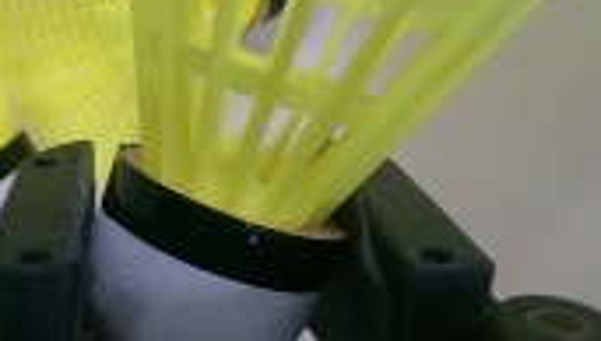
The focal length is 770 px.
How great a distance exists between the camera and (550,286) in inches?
9.12

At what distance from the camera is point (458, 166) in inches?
8.96

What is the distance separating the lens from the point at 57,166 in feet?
0.341

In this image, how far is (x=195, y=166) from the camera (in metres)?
0.089

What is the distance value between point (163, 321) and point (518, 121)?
16.6cm

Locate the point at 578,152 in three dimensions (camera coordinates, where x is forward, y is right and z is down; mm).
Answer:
(238, 77, -4)

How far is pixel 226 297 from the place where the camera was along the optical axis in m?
0.089

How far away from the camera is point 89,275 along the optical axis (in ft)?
0.299

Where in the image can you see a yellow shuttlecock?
(318,43)

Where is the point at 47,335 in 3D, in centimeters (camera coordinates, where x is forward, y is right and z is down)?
(7.6, -2.6, 1.7)

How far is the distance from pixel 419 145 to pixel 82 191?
141 mm

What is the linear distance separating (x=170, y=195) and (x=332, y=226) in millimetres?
22

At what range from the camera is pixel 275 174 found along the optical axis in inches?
3.54

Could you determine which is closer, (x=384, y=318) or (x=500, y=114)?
(x=384, y=318)

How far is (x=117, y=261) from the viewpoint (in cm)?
9.1

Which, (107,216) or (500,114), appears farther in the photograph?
(500,114)
